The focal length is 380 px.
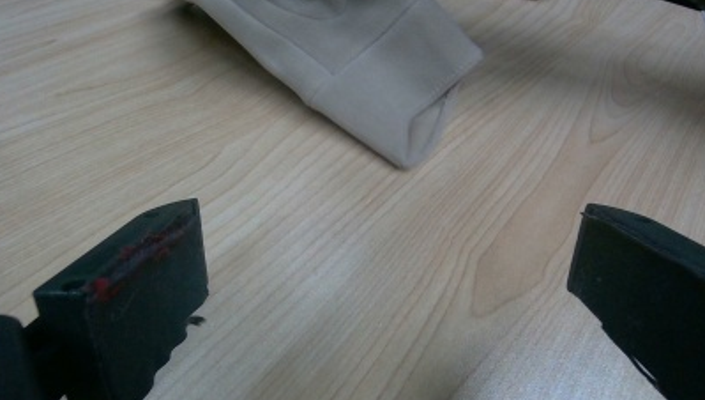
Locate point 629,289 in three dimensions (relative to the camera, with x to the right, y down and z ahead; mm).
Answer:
(54, 17, 74)

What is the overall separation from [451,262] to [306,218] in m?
0.06

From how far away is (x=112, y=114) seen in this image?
7.62 inches

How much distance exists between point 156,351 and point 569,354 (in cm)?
12.5

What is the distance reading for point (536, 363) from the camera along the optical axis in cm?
12.4

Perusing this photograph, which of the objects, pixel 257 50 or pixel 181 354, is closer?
pixel 181 354

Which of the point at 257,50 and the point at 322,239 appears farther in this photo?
the point at 257,50

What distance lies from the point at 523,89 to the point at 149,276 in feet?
0.75

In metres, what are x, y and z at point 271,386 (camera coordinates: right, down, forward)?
(-0.025, 0.056, 0.115)

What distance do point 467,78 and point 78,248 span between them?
0.22 metres

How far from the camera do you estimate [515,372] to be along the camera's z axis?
0.401ft

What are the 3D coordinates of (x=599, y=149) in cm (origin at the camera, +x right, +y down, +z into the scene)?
(12.8, -2.6, 19.8)

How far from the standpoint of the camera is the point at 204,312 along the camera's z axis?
129 millimetres

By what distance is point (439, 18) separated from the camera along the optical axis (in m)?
0.20

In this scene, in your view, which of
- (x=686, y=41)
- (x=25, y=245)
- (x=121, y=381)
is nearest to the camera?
(x=121, y=381)

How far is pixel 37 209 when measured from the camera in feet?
0.50

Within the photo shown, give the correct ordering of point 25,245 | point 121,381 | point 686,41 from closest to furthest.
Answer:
point 121,381, point 25,245, point 686,41

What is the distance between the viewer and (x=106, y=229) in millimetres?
148

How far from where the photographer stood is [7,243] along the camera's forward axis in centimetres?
14.1

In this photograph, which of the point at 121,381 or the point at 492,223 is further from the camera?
the point at 492,223

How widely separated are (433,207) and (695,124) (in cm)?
17.4

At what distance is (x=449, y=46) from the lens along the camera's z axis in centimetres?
20.1

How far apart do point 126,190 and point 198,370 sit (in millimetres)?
87
